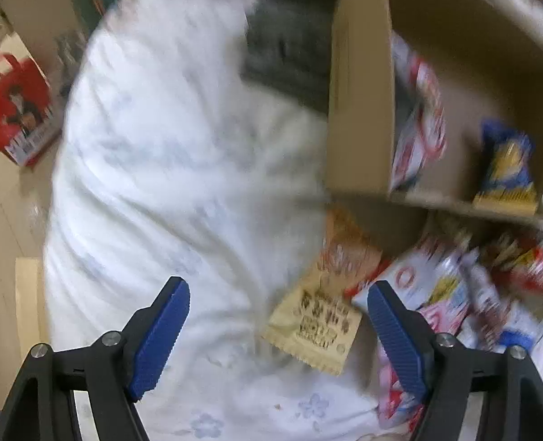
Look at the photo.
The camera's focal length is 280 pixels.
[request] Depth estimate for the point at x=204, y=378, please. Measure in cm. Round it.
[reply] 17 cm
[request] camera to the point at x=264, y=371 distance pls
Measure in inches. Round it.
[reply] 7 in
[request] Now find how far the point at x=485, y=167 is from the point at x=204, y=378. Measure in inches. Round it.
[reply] 13 in
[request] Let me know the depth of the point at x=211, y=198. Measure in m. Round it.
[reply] 0.19 m
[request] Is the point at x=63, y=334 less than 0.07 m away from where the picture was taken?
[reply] no
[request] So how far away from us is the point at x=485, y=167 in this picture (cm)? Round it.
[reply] 23 cm
